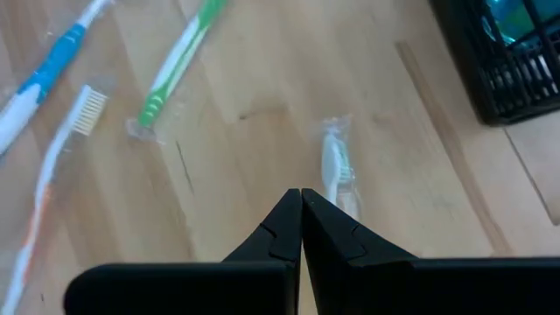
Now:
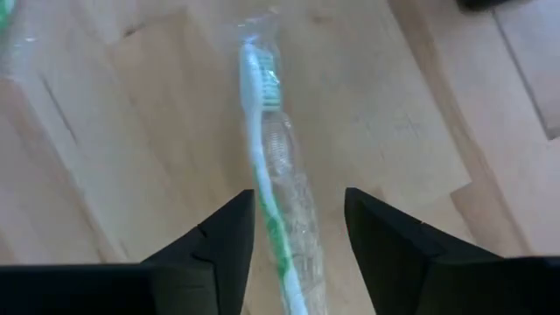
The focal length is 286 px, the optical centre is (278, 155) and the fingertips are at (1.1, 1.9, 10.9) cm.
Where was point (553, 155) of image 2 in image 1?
[556, 237]
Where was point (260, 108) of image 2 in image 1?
[336, 182]
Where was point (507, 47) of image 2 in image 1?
[516, 153]
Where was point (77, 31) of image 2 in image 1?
[207, 113]
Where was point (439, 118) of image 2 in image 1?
[467, 201]
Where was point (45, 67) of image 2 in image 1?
[180, 135]
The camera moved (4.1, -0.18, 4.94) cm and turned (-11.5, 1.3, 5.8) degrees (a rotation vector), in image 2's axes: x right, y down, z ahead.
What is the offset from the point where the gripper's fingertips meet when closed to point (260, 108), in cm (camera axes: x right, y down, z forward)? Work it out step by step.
Match in image 1: (336, 182)
Lens distortion: small
Without the rotation = (336, 182) rotated by (11.5, -1.3, -5.8) degrees = (329, 119)
Parallax in x = 329 - 260 = 69 px
Pixels from centre = 329 - 278 = 51 px
Depth = (focal length * move right - pixels from centre * move ahead) / parallax = (286 * 4.1 - 51 * 4.94) / 69 = (1172.6 - 251.94) / 69 = 920.66 / 69 = 13.3 cm
Right of the camera = (x - centre x) * depth / focal length = (260 - 278) * 13.3 / 286 = -0.8 cm
Down from the camera = (y - centre y) * depth / focal length = (108 - 155) * 13.3 / 286 = -2.2 cm
From the fingertips = (right, down, depth) - fingertips = (-0.8, -2.2, 13.3) - (1.1, 1.9, 10.9) = (-1.9, -4.1, 2.4) cm
Between the fingers? no
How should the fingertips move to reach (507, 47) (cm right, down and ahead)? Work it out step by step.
Match in image 1: (516, 153)
Lens distortion: small
Without the rotation = (516, 153) rotated by (11.5, -1.3, -5.8) degrees = (508, 71)
Parallax in y = 71 - 47 = 24 px
Pixels from centre = 71 - 155 = -84 px
Depth = (focal length * move down - pixels from centre * move ahead) / parallax = (286 * (-0.18) - (-84) * 4.94) / 24 = (-51.48 - (-414.96)) / 24 = 363.48 / 24 = 15.1 cm
Right of the camera = (x - centre x) * depth / focal length = (507 - 278) * 15.1 / 286 = 12.1 cm
Down from the camera = (y - centre y) * depth / focal length = (47 - 155) * 15.1 / 286 = -5.7 cm
From the fingertips = (right, down, depth) - fingertips = (12.1, -5.7, 15.1) - (1.1, 1.9, 10.9) = (11.0, -7.6, 4.2) cm
Between the fingers? no
